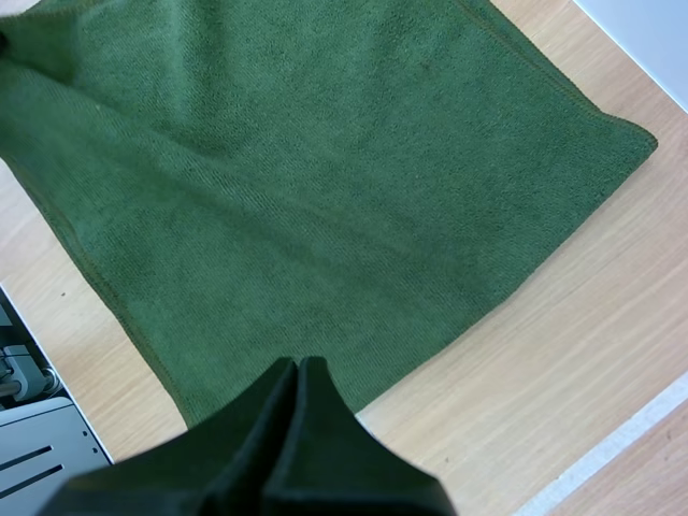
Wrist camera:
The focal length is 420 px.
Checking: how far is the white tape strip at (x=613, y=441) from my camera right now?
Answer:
255 mm
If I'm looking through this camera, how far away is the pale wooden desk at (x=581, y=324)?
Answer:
265 mm
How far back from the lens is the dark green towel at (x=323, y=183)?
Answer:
287 mm
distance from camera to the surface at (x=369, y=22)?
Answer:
298 mm
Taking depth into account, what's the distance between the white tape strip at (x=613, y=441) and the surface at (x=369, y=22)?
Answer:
323 mm
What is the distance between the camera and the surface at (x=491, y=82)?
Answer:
285 mm
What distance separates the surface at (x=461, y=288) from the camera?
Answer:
272 mm
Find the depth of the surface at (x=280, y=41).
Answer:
302 mm
